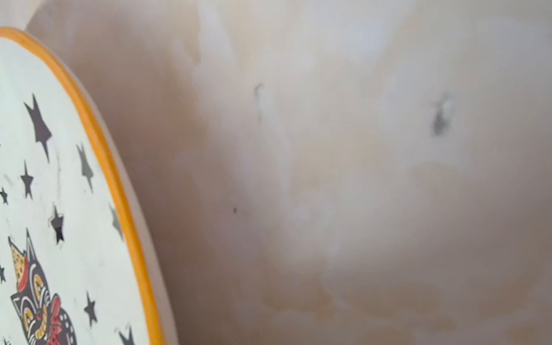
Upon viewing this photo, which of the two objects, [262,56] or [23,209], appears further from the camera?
[23,209]

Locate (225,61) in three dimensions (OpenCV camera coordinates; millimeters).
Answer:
(-13, -24, 102)

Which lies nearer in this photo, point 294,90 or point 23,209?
point 294,90

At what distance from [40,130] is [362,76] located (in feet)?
0.352

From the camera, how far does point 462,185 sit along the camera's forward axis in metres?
0.076

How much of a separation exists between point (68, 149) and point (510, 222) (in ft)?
0.364

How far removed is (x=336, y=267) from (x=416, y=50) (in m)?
0.040

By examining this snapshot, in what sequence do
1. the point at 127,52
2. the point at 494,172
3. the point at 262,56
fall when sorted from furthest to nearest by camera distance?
the point at 127,52
the point at 262,56
the point at 494,172

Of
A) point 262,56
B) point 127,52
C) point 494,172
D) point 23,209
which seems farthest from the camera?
point 23,209

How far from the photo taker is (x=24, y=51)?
12.2 centimetres

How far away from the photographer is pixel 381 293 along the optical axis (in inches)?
3.34

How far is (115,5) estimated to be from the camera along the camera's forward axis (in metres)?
0.128

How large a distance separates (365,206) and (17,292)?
168mm

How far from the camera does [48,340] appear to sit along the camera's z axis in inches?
5.95

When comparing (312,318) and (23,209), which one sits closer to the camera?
(312,318)

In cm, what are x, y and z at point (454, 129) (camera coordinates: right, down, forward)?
(2.7, -0.6, 7.6)

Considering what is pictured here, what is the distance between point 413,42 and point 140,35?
7.7 cm

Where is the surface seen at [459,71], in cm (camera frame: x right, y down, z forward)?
(2.7, -1.4, 7.6)

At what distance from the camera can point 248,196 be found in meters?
0.100

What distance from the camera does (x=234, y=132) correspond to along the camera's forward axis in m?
0.102

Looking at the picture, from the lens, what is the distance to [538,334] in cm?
7.2

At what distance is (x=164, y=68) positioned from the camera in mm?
115

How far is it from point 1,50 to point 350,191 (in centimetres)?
12.7
